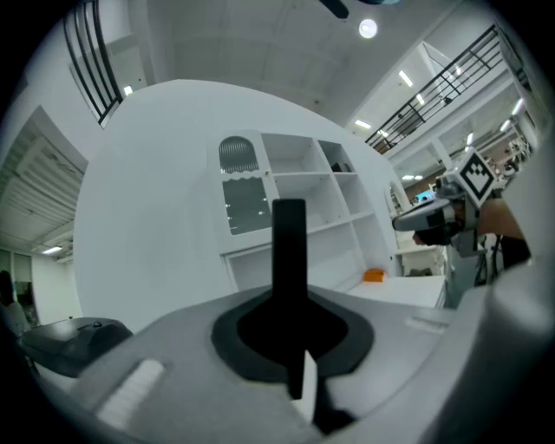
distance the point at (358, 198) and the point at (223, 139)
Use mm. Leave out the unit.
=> 1042
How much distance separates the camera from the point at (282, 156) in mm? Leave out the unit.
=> 1012
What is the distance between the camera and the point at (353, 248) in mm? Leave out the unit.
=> 1045
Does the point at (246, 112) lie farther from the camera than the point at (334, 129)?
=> No.
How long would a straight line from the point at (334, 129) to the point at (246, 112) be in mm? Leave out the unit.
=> 1146
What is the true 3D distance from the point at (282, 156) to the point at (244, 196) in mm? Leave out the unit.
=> 605
